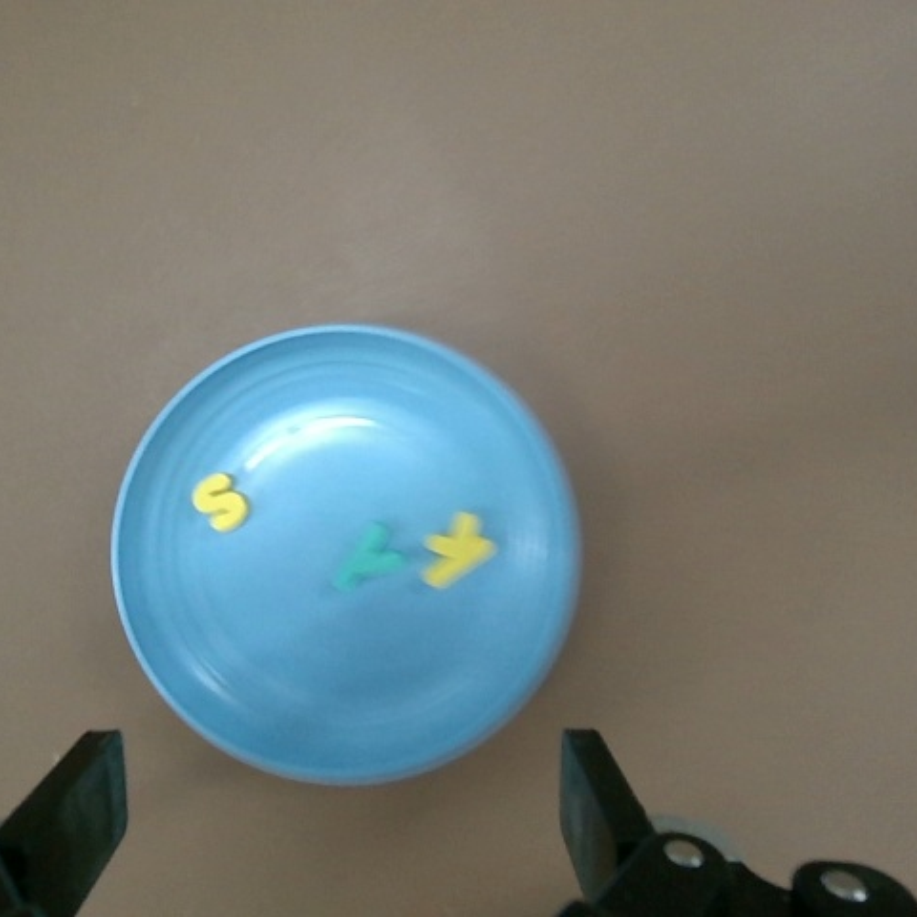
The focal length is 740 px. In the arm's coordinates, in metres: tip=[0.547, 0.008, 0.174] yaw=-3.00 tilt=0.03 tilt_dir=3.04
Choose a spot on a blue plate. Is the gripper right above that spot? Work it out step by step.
Blue plate: pixel (348, 402)
Going straight down, the gripper lands at: (360, 570)
Error right in the picture ≈ -0.003 m
Error up in the picture ≈ 0.075 m
Picture right, in the arm's axes = (cos(yaw), sin(yaw)) = (cos(-3.00), sin(-3.00)) = (-0.990, -0.141)
Picture up, in the arm's axes = (-sin(yaw), cos(yaw)) = (0.141, -0.990)
Move = error right · picture right + error up · picture up = -0.003 · (-0.990, -0.141) + 0.075 · (0.141, -0.990) = (0.014, -0.074) m
New position = tip + move = (0.547, 0.008) + (0.014, -0.074) = (0.561, -0.066) m
Distance to move = √(0.014² + (-0.074)²) = 0.075 m
Lined up (within 0.02 m)? 0.075 ≥ 0.02, so no
